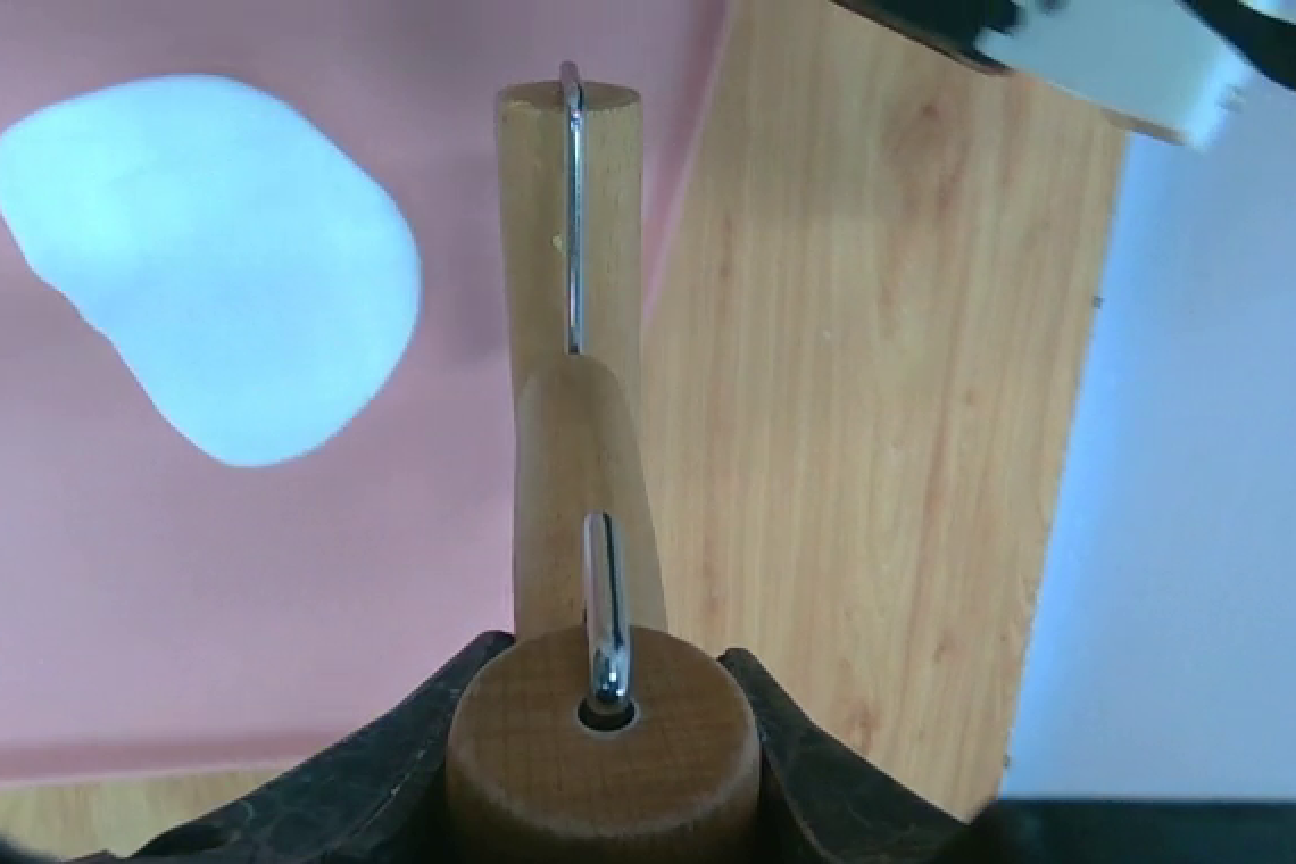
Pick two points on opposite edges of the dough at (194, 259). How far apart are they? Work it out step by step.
True size ≈ 8.1 cm
Edges: (108, 337), (329, 141)
Size in pixels = √((329 − 108)² + (337 − 141)²) = 295 px
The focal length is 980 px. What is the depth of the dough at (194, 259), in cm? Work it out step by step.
Distance from the camera = focal length × true size / size in pixels = 980 × 8.1 / 295 = 26.9 cm
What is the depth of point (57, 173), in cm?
23.8
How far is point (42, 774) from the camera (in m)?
0.284
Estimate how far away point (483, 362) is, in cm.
32.5
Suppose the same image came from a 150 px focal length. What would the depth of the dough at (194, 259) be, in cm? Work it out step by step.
Distance from the camera = focal length × true size / size in pixels = 150 × 8.1 / 295 = 4.1 cm
